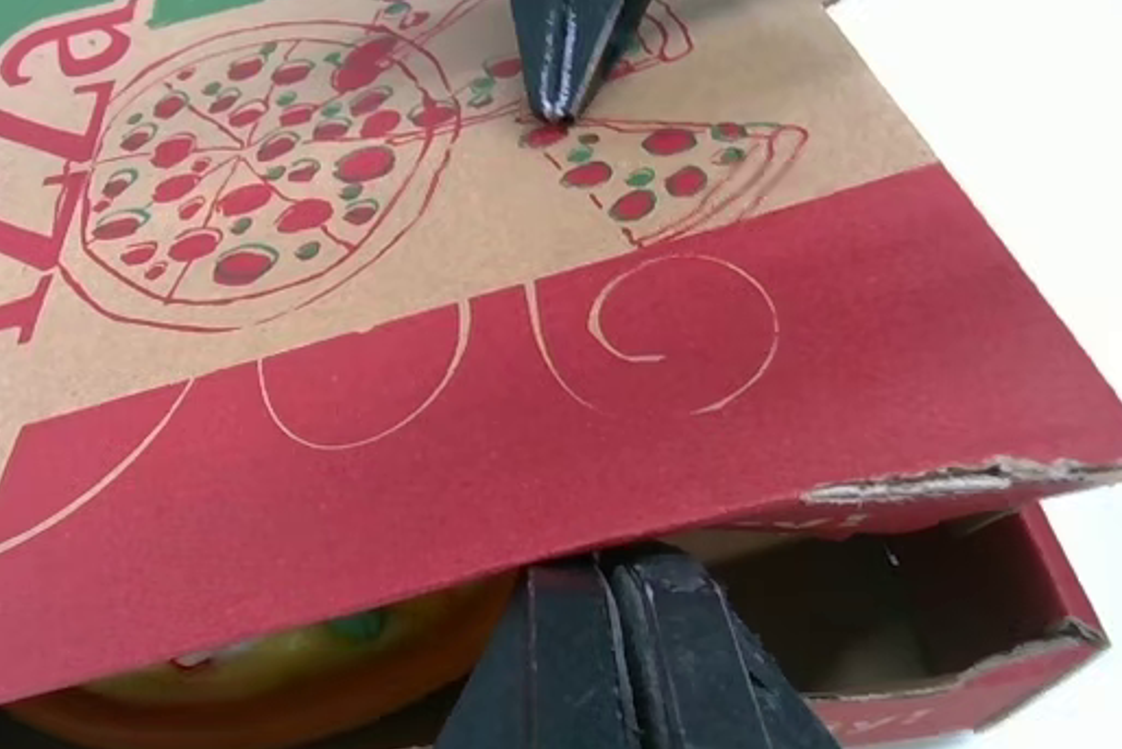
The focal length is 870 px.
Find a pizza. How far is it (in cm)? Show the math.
Pixel: (273, 153)
Endpoints: (79, 244), (448, 96)
Apparent span = sqrt((448 - 79)**2 + (244 - 96)**2) = 398 px
True span ~ 7.0 cm
Distance from the camera = focal length * true span / apparent span = 870 * 7.0 / 398 = 15.3 cm
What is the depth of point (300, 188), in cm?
14.5
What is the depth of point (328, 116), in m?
0.157
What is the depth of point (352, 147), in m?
0.149
